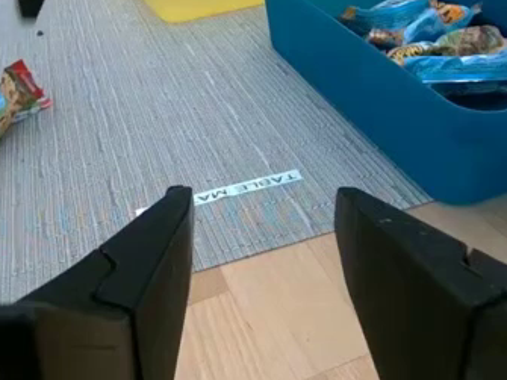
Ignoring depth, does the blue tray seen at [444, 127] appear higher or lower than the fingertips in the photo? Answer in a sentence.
The blue tray seen at [444, 127] is higher in the photo.
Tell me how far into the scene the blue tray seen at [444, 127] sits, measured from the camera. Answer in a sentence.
I'd estimate 0.245m.
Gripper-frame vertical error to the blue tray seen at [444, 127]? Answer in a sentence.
It's 0.032m down.
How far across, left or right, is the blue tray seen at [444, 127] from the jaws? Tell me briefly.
Just about 0.102m right.
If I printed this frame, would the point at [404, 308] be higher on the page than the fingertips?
No.
